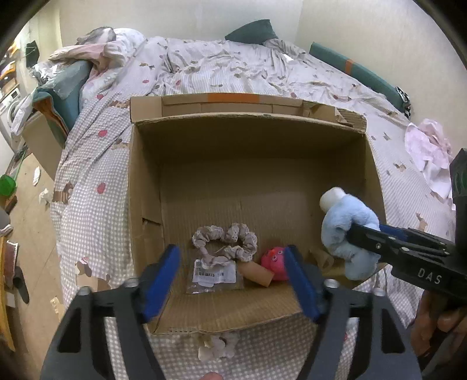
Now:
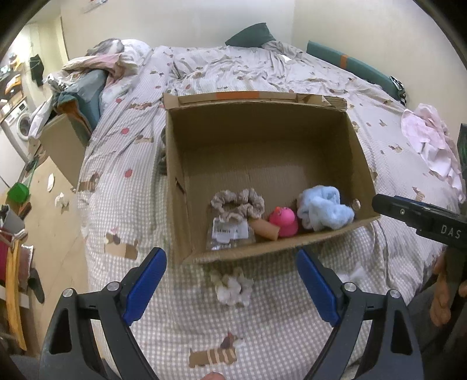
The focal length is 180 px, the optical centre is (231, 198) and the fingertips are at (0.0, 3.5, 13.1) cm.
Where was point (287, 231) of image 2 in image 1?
[282, 276]
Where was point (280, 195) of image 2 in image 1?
[276, 230]
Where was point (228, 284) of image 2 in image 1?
[211, 343]
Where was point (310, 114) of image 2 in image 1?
[322, 133]
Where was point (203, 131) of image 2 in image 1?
[186, 148]
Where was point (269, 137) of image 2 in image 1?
[268, 156]
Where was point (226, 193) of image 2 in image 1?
[211, 230]
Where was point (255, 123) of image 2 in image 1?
[254, 141]
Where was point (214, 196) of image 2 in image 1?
[196, 231]
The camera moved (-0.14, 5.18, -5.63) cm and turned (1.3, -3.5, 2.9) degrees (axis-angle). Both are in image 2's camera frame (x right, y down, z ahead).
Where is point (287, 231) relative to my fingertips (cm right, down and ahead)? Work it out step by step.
Same point in image 1: (282, 276)
Lens distortion: too large to triangulate
Depth by eye ≈ 25.7 cm
Right of the camera ≈ 8.3 cm
Down from the camera ≈ 4.8 cm
Offset = (right, down, depth) − fingertips = (8.3, 4.8, 25.7) − (0.0, 3.5, 13.1) = (8.3, 1.3, 12.6) cm
Would closing now pinch that exact spot? no
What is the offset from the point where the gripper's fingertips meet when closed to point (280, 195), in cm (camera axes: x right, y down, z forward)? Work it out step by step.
Same point in image 1: (276, 230)
Lens distortion: small
With the camera's turn undone = (276, 230) rotated by (-1.3, 3.5, -2.9) degrees = (290, 232)
Parallax in y = 232 − 195 = 37 px
Pixels from centre = 232 − 198 = 34 px
Depth = (focal length × move down − pixels from centre × move ahead) / parallax = (180 × 5.18 − 34 × (-5.63)) / 37 = (932.4 − (-191.42)) / 37 = 1123.82 / 37 = 30.4 cm
Right of the camera ≈ 8.4 cm
Down from the camera ≈ -0.5 cm
Offset = (right, down, depth) − fingertips = (8.4, -0.5, 30.4) − (0.0, 3.5, 13.1) = (8.4, -4.0, 17.3) cm
Would closing now pinch that exact spot? no
